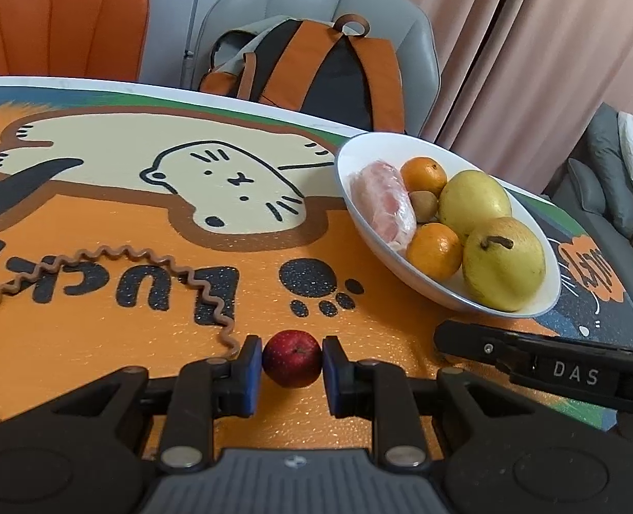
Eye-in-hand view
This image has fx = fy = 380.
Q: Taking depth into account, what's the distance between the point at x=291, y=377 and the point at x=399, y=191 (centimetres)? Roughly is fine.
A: 16
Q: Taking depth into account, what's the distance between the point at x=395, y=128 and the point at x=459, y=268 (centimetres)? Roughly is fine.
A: 45
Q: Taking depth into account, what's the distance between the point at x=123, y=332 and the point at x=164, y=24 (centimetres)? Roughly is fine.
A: 91
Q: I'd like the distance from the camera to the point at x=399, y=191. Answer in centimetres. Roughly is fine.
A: 25
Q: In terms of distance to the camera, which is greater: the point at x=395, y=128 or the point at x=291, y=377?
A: point at x=395, y=128
